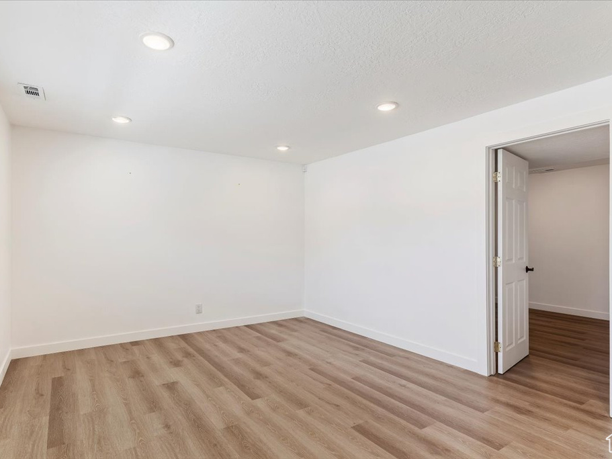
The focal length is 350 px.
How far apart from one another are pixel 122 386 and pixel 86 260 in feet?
5.72

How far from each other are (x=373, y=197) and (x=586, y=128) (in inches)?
87.7

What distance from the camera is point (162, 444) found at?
2183mm

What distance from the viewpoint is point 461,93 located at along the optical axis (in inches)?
116

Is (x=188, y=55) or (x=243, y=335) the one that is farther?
(x=243, y=335)

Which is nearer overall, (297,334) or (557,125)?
(557,125)

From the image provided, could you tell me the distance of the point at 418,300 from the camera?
402 cm

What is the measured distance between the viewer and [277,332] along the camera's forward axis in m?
4.82

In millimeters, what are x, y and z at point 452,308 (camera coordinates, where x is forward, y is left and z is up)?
(3691, -1493, -812)

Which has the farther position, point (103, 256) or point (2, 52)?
point (103, 256)

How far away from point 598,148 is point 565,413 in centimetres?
282

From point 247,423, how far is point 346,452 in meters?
0.72

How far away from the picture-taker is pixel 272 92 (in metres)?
2.88

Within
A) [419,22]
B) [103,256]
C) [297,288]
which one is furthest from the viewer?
[297,288]

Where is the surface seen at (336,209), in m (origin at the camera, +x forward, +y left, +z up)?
(5.18, -0.44, 0.29)

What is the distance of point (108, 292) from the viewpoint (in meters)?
4.17

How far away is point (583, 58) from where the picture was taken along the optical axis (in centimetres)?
238

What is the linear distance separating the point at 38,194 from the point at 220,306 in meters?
2.58

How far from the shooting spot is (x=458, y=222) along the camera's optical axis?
3646mm

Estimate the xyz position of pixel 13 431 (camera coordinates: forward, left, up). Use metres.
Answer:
(2.29, 1.96, -1.35)

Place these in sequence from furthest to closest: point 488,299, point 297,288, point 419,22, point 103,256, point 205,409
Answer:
point 297,288
point 103,256
point 488,299
point 205,409
point 419,22

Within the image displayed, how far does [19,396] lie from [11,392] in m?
0.13

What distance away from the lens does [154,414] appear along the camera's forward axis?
8.35ft
